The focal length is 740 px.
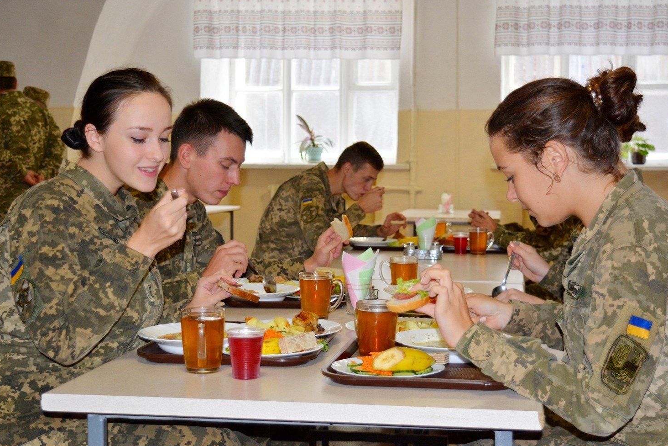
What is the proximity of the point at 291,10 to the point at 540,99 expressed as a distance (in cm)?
579

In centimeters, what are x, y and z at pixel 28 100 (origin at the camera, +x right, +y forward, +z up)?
(-225, 541, 90)

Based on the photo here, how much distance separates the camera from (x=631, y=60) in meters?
6.75

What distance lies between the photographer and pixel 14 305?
5.21 ft

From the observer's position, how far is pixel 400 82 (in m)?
6.91

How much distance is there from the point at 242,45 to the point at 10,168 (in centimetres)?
259

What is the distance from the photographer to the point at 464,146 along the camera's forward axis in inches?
269

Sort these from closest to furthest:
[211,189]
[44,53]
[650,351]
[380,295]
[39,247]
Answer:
[650,351] < [39,247] < [380,295] < [211,189] < [44,53]

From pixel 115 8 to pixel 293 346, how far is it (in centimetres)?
587

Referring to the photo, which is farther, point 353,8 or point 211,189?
point 353,8

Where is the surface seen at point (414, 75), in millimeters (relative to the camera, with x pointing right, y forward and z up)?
(754, 6883, 1381)

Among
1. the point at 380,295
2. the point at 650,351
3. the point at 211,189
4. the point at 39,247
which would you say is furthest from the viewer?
the point at 211,189

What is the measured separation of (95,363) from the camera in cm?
160

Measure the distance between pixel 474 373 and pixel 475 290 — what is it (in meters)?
1.03

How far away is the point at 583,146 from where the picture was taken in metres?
1.46

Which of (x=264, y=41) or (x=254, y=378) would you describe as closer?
(x=254, y=378)

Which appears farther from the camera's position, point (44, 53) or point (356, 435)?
point (44, 53)

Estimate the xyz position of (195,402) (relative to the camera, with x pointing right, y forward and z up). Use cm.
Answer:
(-23, 121, -30)

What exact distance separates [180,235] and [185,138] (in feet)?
3.96

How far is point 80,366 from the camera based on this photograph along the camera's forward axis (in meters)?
1.59

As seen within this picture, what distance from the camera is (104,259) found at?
1531 mm

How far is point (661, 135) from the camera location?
6.74 metres

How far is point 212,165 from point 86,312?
125cm
